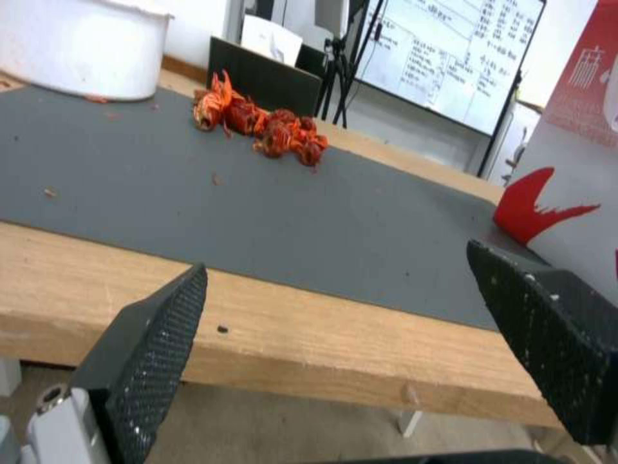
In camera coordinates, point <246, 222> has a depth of 270 mm.
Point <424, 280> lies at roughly 297 mm from the camera.
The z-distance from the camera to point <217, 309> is 184 mm.
